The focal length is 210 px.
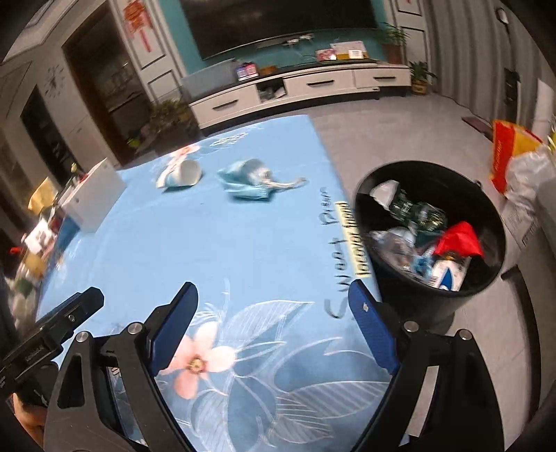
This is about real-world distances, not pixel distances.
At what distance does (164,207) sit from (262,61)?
1.889 m

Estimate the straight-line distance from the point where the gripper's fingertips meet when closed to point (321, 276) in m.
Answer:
0.092

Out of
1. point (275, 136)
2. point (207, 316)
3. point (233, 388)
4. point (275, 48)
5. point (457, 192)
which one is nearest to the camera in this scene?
point (233, 388)

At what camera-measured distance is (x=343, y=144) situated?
1146mm

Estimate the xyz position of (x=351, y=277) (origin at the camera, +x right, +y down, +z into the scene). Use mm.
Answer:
(74, 51, 197)

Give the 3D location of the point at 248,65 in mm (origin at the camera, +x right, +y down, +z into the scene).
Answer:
(-223, -1352, 1424)

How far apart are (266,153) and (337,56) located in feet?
6.139

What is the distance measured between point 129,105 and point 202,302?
3.794 metres

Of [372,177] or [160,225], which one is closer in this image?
[372,177]

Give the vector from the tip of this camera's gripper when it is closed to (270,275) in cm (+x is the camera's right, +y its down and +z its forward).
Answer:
(-0.6, 1.6, 9.5)

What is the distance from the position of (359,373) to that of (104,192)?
2.195ft

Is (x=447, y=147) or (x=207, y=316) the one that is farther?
(x=447, y=147)

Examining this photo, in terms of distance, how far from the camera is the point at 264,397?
5.54 inches

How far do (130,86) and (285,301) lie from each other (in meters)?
4.559

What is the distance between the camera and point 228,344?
18.3 cm

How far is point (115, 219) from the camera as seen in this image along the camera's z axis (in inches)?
16.57

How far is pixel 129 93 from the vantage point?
276.6 centimetres

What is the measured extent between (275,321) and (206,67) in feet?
6.459

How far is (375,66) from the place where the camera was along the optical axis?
132.5 centimetres

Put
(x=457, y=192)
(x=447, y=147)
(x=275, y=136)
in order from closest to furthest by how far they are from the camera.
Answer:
(x=457, y=192) → (x=275, y=136) → (x=447, y=147)

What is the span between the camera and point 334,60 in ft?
4.757

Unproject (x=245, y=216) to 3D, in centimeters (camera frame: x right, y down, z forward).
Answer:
(-4.1, -1.3, 29.5)

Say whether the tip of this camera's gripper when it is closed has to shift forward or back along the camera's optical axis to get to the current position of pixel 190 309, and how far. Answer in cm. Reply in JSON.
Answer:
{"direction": "back", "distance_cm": 3.1}

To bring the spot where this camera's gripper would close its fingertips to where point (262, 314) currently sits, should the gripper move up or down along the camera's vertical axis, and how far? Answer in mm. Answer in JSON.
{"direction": "down", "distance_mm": 50}

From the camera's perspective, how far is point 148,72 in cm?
146.7

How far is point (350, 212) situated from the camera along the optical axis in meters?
0.251
